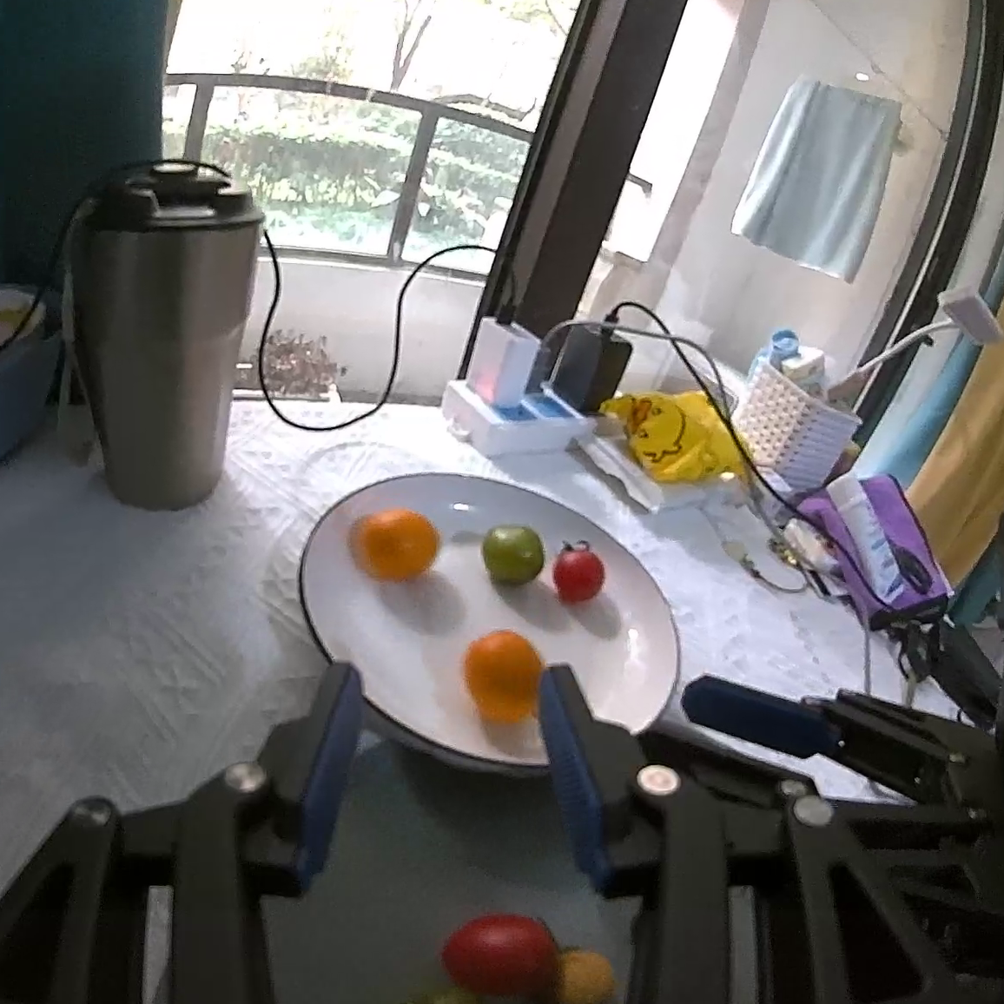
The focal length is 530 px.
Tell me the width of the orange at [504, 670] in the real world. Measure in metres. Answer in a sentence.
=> I'd put it at 0.030 metres.
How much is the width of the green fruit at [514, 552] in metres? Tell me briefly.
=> Best guess: 0.031 metres.
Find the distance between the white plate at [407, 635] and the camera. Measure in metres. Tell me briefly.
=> About 0.233 metres.
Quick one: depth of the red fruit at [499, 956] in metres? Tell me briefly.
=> 0.120 metres from the camera.
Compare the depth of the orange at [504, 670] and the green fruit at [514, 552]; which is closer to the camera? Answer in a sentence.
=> I'd say the orange.
